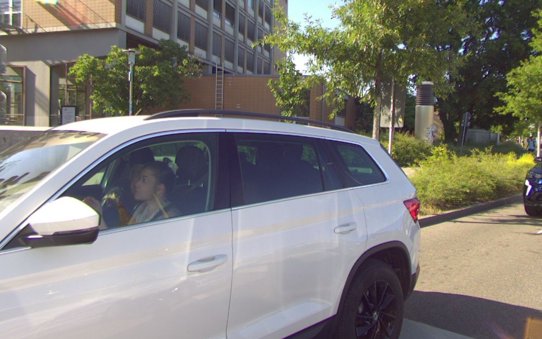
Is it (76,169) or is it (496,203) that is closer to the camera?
(76,169)

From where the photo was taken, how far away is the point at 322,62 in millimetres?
8839

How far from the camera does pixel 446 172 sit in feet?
36.0

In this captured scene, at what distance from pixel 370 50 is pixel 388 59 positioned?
830 mm

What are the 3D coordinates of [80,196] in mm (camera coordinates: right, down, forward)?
(-1442, 195, 3199)

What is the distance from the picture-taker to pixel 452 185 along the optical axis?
9744mm

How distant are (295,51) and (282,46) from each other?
16.0 inches

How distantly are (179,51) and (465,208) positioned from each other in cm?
2144

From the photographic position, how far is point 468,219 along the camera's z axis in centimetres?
851

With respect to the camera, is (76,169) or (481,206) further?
(481,206)

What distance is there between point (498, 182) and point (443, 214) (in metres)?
3.24

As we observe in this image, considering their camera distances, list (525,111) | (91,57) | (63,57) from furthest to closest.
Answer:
(63,57) > (91,57) > (525,111)

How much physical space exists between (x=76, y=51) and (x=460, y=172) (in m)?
24.8

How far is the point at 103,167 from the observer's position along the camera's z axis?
183 centimetres

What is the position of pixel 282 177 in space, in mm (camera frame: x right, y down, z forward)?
(83, 56, 3184)

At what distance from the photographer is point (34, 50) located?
2805cm

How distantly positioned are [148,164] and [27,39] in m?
31.9

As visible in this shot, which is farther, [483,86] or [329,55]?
[483,86]

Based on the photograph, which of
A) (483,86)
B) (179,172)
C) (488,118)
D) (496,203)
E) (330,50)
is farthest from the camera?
(488,118)

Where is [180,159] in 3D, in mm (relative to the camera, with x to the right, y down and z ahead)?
(-494, -53, 2324)

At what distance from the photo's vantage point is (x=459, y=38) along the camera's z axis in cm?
3549

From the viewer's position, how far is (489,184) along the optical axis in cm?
1085

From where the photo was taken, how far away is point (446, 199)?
9.62m
